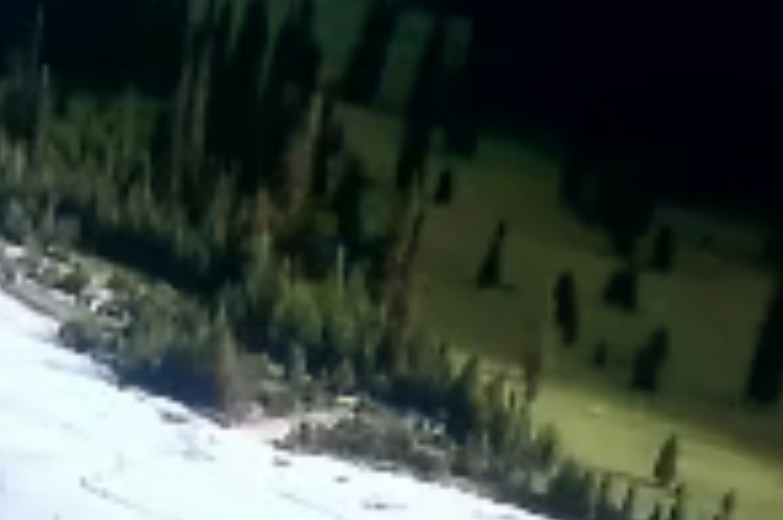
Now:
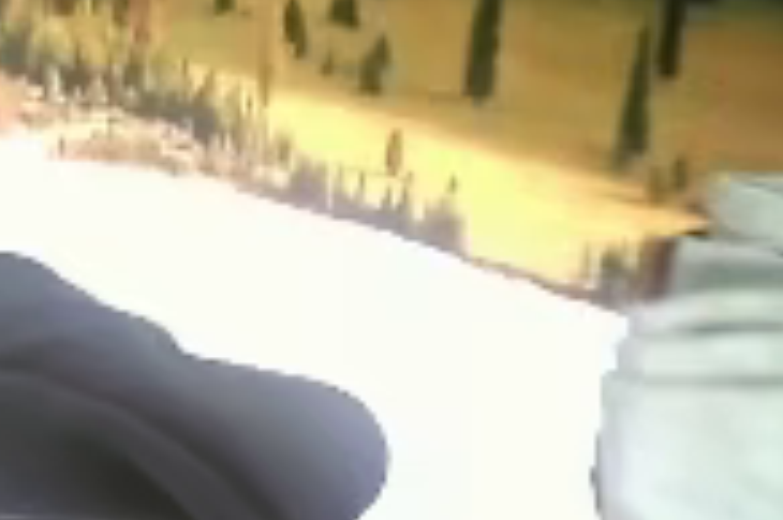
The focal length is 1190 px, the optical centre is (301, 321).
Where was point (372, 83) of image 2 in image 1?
[647, 378]
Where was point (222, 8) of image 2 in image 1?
[486, 280]
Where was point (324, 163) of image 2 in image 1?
[589, 469]
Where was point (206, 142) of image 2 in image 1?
[461, 437]
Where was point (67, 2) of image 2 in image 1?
[316, 267]
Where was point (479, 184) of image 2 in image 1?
[758, 504]
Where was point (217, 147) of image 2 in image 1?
[472, 444]
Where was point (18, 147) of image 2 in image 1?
[254, 431]
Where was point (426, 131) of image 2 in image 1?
[702, 437]
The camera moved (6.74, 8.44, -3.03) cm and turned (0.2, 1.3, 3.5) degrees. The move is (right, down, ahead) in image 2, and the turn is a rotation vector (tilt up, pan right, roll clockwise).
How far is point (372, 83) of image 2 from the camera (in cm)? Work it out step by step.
Same point in image 1: (647, 378)
Lens distortion: small
With the camera's turn undone = (647, 378) rotated by (-0.2, -1.3, -3.5) degrees = (621, 362)
Parallax in y = 362 - 83 = 279 px
Pixels from centre = 362 - 321 = 41 px
Depth = (focal length · move down - pixels from centre · move ahead) / parallax = (1190 · 8.44 - 41 · (-3.03)) / 279 = (10043.6 - (-124.23)) / 279 = 10167.83 / 279 = 36.4 cm
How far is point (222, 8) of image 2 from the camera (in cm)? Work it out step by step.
Same point in image 1: (486, 280)
Lens distortion: small
With the camera's turn undone = (486, 280) rotated by (-0.2, -1.3, -3.5) degrees = (456, 274)
Parallax in y = 274 - 8 = 266 px
Pixels from centre = 274 - 321 = -47 px
Depth = (focal length · move down - pixels from centre · move ahead) / parallax = (1190 · 8.44 - (-47) · (-3.03)) / 266 = (10043.6 - 142.41) / 266 = 9901.19 / 266 = 37.2 cm
